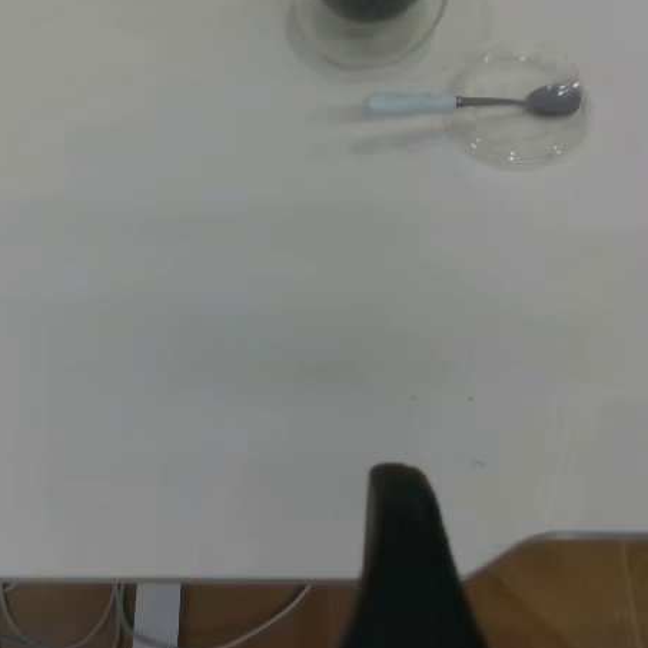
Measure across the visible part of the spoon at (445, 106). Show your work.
Physical size ≈ 13.4 cm
Edges: (367, 111), (582, 98)
Size in pixels = √((582 - 367)² + (111 - 98)²) = 215 px
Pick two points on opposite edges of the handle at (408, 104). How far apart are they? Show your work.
Physical size ≈ 5.9 cm
Edges: (365, 104), (457, 104)
Size in pixels = 457 - 365 = 92 px
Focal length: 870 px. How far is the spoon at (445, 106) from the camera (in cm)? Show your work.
Depth = focal length × physical size / size in pixels = 870 × 13.4 / 215 = 54.2 cm
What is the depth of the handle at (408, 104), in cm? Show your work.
Depth = focal length × physical size / size in pixels = 870 × 5.9 / 92 = 55.8 cm
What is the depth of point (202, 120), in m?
0.57
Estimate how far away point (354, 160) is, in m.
0.55
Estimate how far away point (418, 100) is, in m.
0.56
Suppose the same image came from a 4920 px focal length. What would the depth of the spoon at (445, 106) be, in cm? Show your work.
Depth = focal length × physical size / size in pixels = 4920 × 13.4 / 215 = 306.6 cm
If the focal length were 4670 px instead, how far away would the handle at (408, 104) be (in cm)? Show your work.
Depth = focal length × physical size / size in pixels = 4670 × 5.9 / 92 = 299.5 cm
